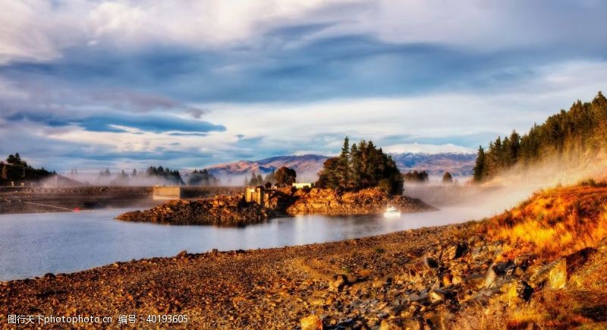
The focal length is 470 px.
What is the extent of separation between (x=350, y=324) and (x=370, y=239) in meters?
28.2

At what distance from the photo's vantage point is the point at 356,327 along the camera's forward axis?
14664 mm

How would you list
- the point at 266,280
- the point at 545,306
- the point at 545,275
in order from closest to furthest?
the point at 545,306
the point at 545,275
the point at 266,280

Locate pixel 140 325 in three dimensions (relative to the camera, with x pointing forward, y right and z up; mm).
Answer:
(17734, -6185, -6113)

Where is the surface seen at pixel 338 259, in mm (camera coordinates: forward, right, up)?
(28781, 2129, -5849)

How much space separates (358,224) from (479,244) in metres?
56.8

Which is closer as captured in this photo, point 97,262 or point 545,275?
point 545,275

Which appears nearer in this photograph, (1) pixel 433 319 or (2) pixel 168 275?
(1) pixel 433 319

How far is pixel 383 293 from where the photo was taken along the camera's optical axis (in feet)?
61.2

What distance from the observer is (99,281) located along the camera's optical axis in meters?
26.3

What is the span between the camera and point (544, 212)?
66.6 feet

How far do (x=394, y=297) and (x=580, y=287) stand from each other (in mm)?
6552

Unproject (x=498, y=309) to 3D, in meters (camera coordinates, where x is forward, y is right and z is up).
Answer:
(11.80, 4.94, -3.64)

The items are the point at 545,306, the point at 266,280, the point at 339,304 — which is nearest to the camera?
the point at 545,306

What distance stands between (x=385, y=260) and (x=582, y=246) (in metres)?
13.0

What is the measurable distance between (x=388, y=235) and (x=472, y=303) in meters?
33.3

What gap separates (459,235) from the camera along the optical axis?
2445 centimetres

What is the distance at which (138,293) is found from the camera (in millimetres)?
22547

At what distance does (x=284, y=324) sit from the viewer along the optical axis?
16750mm

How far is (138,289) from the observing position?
2334cm

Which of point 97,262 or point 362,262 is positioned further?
point 97,262

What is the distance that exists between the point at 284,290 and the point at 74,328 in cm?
871

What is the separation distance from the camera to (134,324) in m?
18.0
